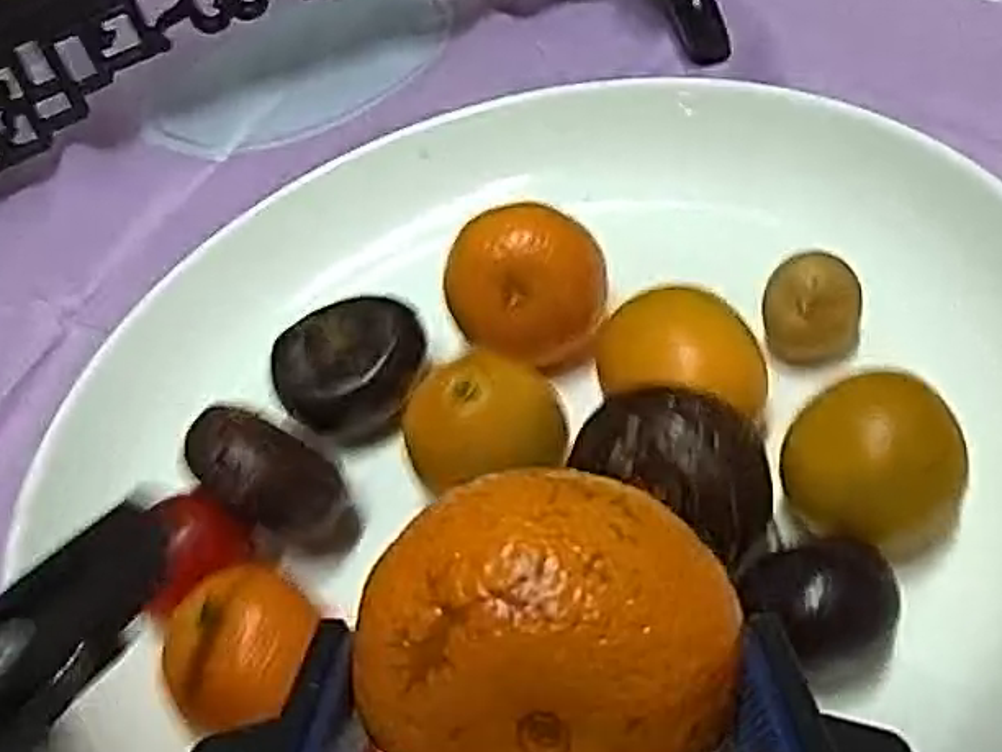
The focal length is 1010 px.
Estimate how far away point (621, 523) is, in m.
0.111
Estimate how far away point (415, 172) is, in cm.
30.0
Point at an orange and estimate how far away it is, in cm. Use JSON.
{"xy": [547, 674], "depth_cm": 10.1}
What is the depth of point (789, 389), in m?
0.235
